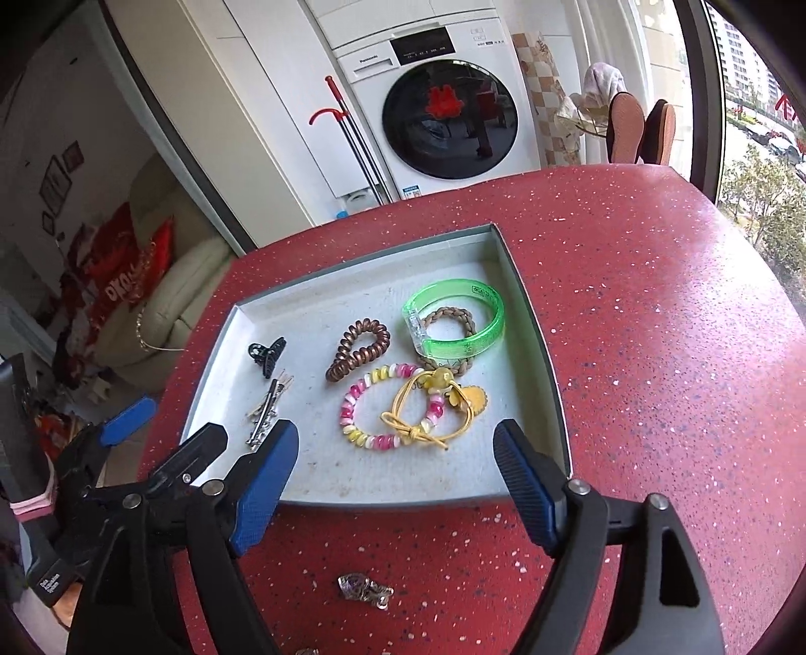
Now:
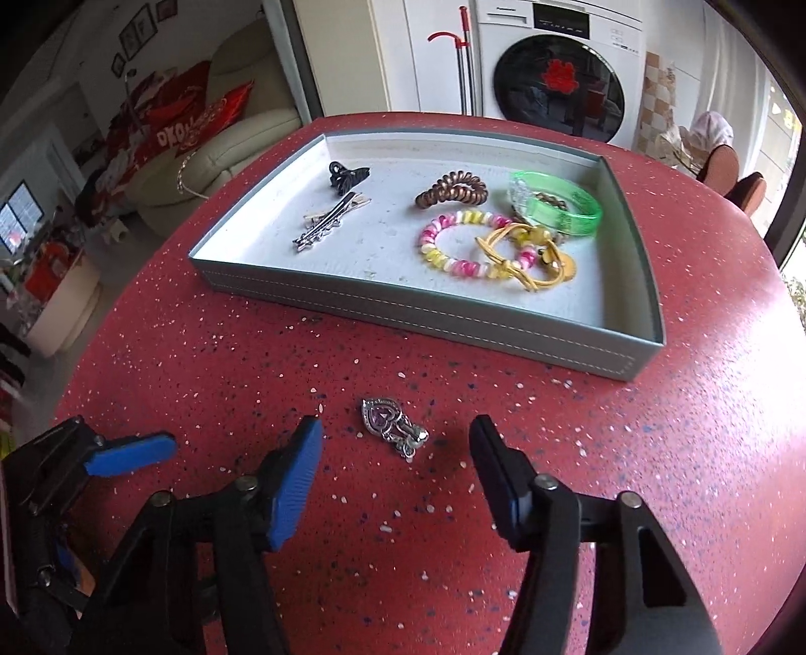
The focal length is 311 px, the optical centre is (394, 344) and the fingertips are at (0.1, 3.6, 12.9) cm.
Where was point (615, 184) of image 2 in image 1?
[510, 259]
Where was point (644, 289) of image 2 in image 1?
[552, 399]
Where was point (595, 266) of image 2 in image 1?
[509, 372]
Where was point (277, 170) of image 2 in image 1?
[208, 366]
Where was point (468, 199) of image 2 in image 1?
[371, 358]
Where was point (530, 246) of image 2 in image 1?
[436, 392]
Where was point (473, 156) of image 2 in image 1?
[371, 281]
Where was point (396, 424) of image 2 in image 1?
[366, 589]
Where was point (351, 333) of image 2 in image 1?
[315, 521]
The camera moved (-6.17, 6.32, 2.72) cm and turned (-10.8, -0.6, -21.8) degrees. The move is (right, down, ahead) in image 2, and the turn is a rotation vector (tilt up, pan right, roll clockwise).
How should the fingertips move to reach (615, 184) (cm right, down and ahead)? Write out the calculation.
Match in image 1: (510, 259)
Lens distortion: too large to triangulate
Depth by eye ≈ 17.2 cm
Right of the camera ≈ 17.2 cm
Down from the camera ≈ -12.5 cm
Offset = (right, down, depth) - fingertips = (17.2, -12.5, 17.2) - (0.1, 3.6, 12.9) = (17.1, -16.1, 4.3) cm
Is that point where the fingertips would close? no
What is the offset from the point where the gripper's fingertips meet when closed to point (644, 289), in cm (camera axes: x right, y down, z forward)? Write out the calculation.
Match in image 1: (552, 399)
Lens distortion: too large to triangulate
Depth by eye ≈ 12.4 cm
Right of the camera ≈ 13.3 cm
Down from the camera ≈ -2.9 cm
Offset = (right, down, depth) - fingertips = (13.3, -2.9, 12.4) - (0.1, 3.6, 12.9) = (13.2, -6.5, -0.5) cm
Is that point where the fingertips would close? no
